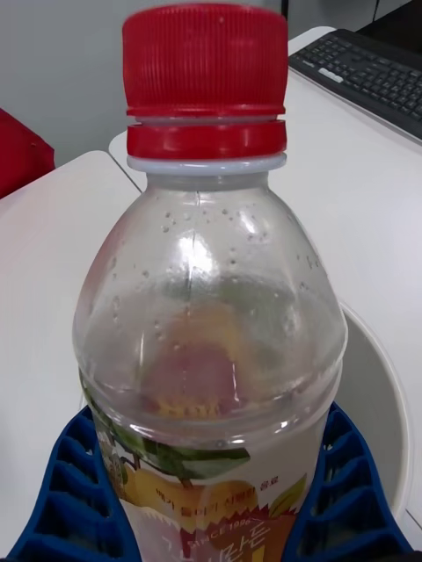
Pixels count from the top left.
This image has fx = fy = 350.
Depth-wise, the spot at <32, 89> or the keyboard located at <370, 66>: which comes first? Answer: the keyboard located at <370, 66>
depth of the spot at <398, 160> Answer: approx. 582 mm
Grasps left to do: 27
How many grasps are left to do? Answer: 27 grasps
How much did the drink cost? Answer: Can't tell from the photo
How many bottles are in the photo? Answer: One
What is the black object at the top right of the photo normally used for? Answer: Typing on a computer
